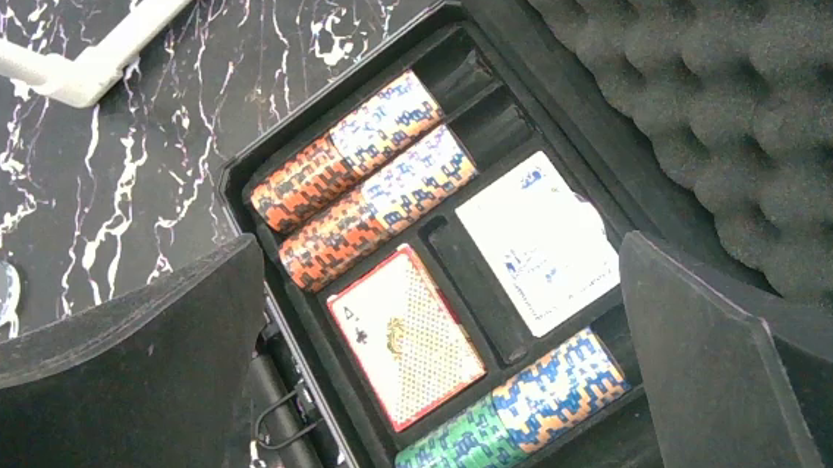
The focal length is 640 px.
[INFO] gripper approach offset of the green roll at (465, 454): 1.8 centimetres
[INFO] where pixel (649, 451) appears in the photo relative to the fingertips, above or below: below
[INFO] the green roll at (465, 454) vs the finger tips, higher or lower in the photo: lower
